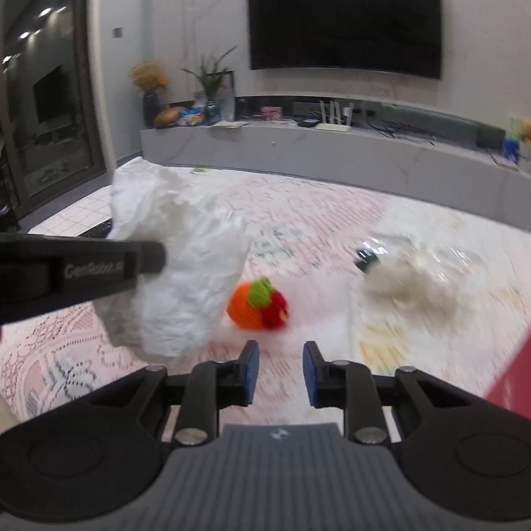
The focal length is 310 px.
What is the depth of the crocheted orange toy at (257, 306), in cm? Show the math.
Physical span: about 4.1 cm
Edges: (257, 280), (257, 329)
Span in the image = 329 - 280 = 49 px
Distance from the camera = focal length * physical span / span in the image = 310 * 4.1 / 49 = 25.9 cm
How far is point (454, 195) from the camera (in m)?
1.38
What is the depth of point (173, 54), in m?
1.85
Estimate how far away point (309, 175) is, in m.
1.74
